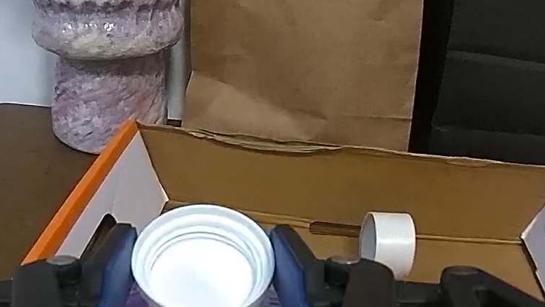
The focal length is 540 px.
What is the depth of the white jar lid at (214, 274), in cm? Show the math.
Physical size ≈ 3.7 cm
Edges: (139, 237), (262, 298)
Apparent size = √((262 − 139)² + (298 − 237)²) = 137 px
Depth = focal length × physical size / apparent size = 540 × 3.7 / 137 = 14.6 cm
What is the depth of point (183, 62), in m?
0.530
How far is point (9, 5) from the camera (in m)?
0.559
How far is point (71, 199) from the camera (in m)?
0.281
